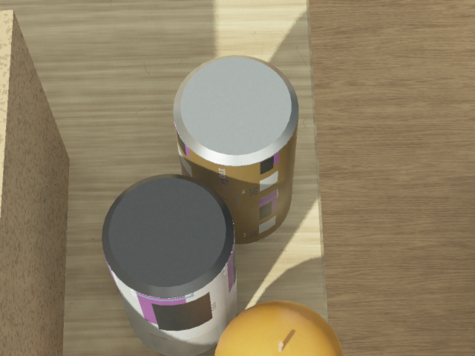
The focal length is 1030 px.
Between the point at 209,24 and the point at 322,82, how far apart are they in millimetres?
841

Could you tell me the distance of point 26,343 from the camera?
50.6 cm

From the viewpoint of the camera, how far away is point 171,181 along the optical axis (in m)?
0.519

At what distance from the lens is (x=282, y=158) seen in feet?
1.784

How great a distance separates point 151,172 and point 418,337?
0.799 m

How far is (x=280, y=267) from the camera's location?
2.062 ft

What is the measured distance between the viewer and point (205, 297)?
51.7cm

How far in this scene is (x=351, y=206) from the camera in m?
1.446

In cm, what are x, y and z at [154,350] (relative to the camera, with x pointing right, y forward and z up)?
(-4.9, 60.3, -10.1)

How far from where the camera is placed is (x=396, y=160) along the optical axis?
4.837ft

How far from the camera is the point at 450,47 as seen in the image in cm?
155.1

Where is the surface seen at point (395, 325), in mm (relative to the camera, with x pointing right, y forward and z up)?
(211, 1374, -198)

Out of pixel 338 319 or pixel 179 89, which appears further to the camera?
pixel 338 319

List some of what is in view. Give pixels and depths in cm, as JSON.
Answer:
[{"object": "can", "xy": [240, 139], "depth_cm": 52.9}]

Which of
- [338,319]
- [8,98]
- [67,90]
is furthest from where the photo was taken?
[338,319]

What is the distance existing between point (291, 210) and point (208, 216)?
14.1cm

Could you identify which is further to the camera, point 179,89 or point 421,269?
point 421,269

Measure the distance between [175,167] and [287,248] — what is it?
9.0 centimetres
